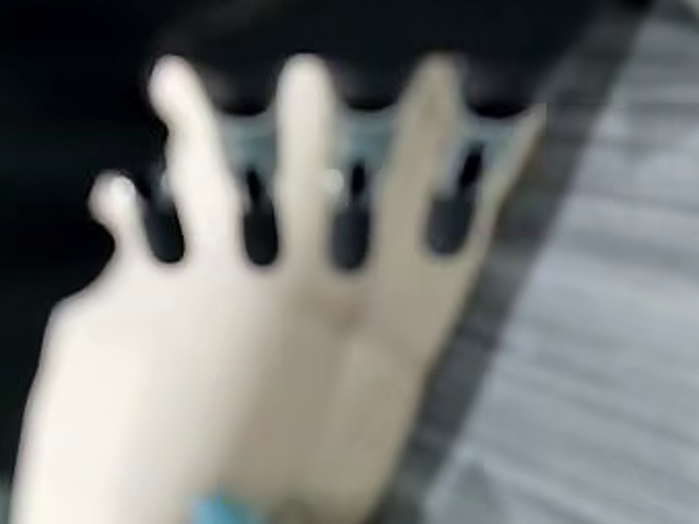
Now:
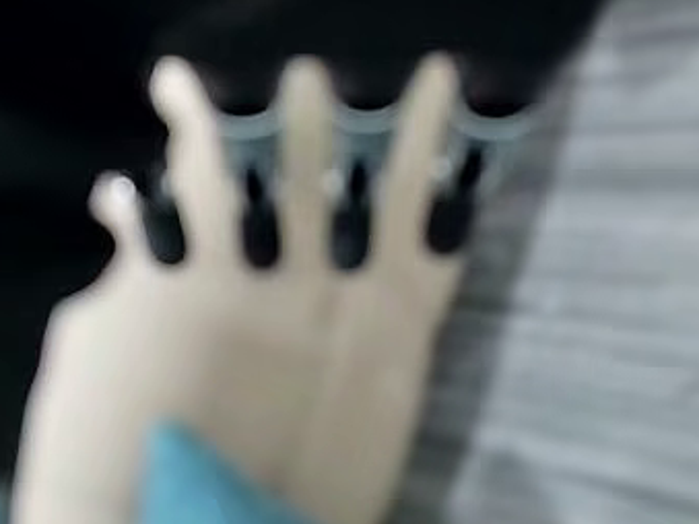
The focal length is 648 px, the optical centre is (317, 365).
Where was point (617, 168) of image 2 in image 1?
[603, 228]
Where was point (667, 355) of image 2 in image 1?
[608, 405]
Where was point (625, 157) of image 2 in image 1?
[611, 220]
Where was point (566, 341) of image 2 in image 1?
[533, 376]
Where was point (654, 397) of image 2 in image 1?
[592, 437]
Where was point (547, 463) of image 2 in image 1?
[501, 474]
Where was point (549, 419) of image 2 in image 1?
[508, 439]
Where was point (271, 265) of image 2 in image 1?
on the gripper
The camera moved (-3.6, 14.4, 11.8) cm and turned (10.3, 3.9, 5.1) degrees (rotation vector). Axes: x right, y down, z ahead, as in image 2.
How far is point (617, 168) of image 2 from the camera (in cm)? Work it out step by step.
Same point in image 1: (603, 228)
Lens distortion: small
Without the rotation = (603, 228) rotated by (-10.3, -3.9, -5.1) degrees = (538, 327)
Disparity in y = 327 - 168 = 159 px
Pixels from centre = 327 - 365 = -38 px
Depth = (focal length × move down - pixels from centre × move ahead) / disparity = (648 × 14.4 - (-38) × 11.8) / 159 = (9331.2 - (-448.4)) / 159 = 9779.6 / 159 = 61.5 cm
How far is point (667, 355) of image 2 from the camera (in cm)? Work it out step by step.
Same point in image 1: (608, 405)
Lens distortion: small
Without the rotation = (608, 405) rotated by (-10.3, -3.9, -5.1) degrees = (570, 497)
Disparity in y = 497 - 355 = 142 px
Pixels from centre = 497 - 365 = 132 px
Depth = (focal length × move down - pixels from centre × move ahead) / disparity = (648 × 14.4 - 132 × 11.8) / 142 = (9331.2 - 1557.6) / 142 = 7773.6 / 142 = 54.7 cm
